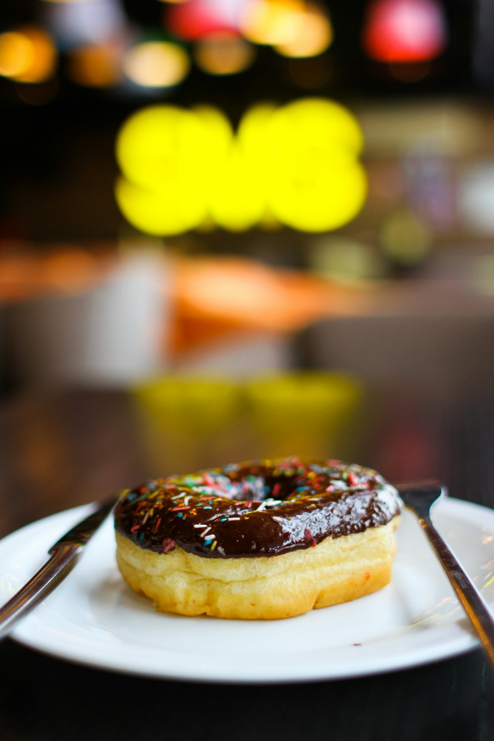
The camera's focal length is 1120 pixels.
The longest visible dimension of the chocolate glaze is nine centimetres.
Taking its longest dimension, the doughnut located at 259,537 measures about nine centimetres.
